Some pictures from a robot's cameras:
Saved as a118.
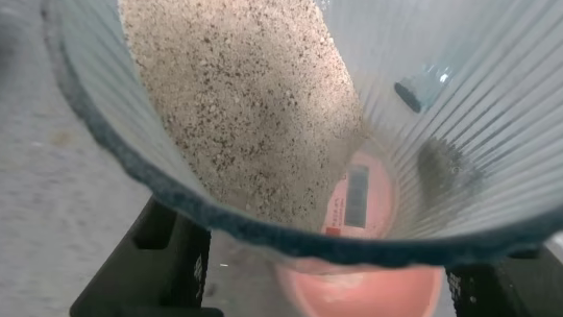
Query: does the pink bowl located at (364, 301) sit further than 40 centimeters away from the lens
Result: no
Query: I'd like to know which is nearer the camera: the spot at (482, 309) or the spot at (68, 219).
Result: spot at (482, 309)
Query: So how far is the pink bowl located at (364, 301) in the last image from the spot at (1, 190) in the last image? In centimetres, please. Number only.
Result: 28.8
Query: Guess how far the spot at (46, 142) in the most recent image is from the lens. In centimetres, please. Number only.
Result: 25.3
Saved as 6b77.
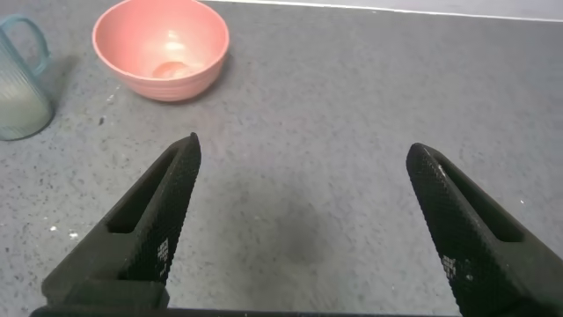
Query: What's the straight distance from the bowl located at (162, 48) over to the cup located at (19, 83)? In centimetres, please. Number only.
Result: 16.5
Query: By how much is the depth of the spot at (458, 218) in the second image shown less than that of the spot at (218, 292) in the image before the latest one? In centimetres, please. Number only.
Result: 18.0
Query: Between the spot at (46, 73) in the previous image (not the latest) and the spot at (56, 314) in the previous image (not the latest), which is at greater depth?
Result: spot at (46, 73) in the previous image (not the latest)
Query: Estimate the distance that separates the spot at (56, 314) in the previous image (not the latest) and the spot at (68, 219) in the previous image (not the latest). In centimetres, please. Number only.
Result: 6.2
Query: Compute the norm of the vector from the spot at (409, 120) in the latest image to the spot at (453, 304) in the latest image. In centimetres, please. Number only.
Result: 24.1
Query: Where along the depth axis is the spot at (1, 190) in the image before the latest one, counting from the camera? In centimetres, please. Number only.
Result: 23.2
